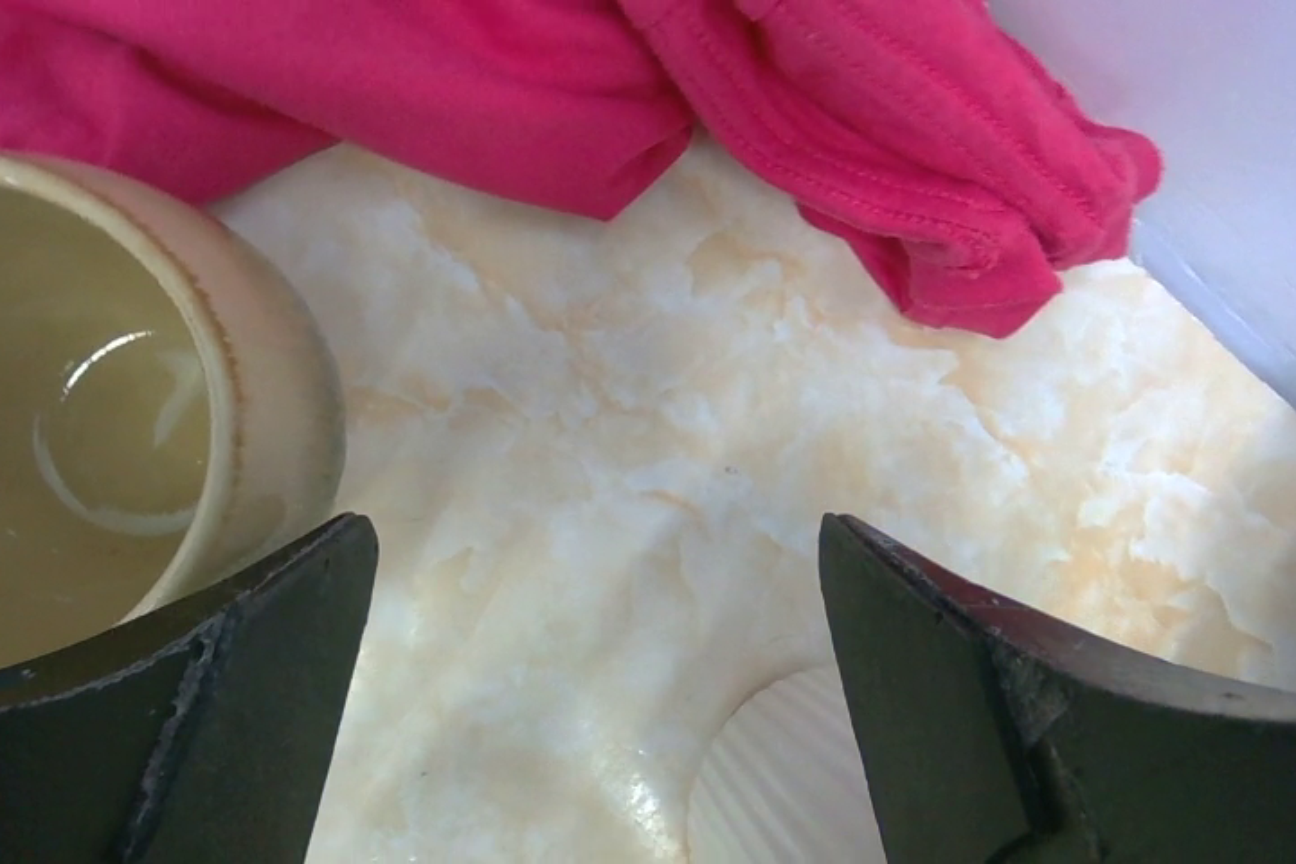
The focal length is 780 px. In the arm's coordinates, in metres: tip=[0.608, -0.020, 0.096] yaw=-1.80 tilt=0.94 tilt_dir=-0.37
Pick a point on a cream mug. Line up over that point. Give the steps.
Cream mug: pixel (80, 395)
Spot straight below the gripper: (549, 516)
Error right in the image ~ -0.119 m
Error up in the image ~ 0.031 m
Image right, in the arm's axes = (cos(yaw), sin(yaw)) = (cos(-1.80), sin(-1.80)) = (-0.227, -0.974)
Image up, in the arm's axes = (-sin(yaw), cos(yaw)) = (0.974, -0.227)
Move = error right * image right + error up * image up = -0.119 * (-0.227, -0.974) + 0.031 * (0.974, -0.227) = (0.057, 0.109) m
Target = tip + move = (0.608, -0.020) + (0.057, 0.109) = (0.665, 0.089) m
Length of the move = sqrt(0.057**2 + 0.109**2) = 0.123 m
Lined up before moving (within 0.02 m)? 0.123 >= 0.02, so no
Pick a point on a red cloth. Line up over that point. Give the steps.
Red cloth: pixel (891, 112)
Spot straight below the gripper: (549, 516)
Error right in the image ~ 0.070 m
Error up in the image ~ 0.092 m
Image right, in the arm's axes = (cos(yaw), sin(yaw)) = (cos(-1.80), sin(-1.80)) = (-0.227, -0.974)
Image up, in the arm's axes = (-sin(yaw), cos(yaw)) = (0.974, -0.227)
Move = error right * image right + error up * image up = 0.070 * (-0.227, -0.974) + 0.092 * (0.974, -0.227) = (0.074, -0.089) m
Target = tip + move = (0.608, -0.020) + (0.074, -0.089) = (0.682, -0.109) m
Length of the move = sqrt(0.074**2 + (-0.089)**2) = 0.116 m
Lined up before moving (within 0.02 m)? 0.116 >= 0.02, so no
